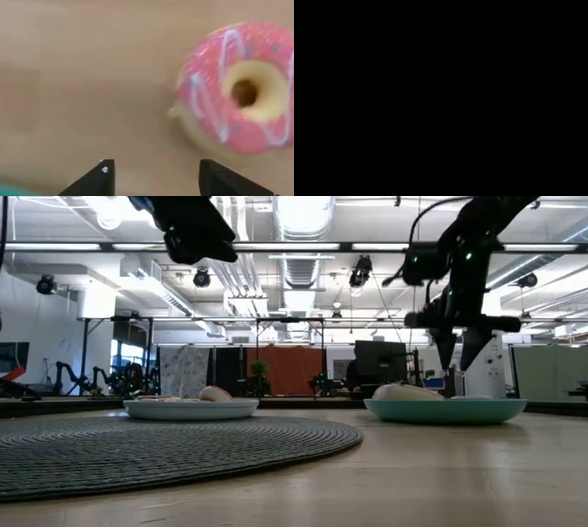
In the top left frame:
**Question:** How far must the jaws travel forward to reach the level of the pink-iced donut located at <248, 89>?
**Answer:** 72 mm

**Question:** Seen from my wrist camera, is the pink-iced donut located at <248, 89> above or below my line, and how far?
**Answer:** Up: 17 mm

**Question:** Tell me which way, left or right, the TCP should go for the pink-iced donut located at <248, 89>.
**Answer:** Right

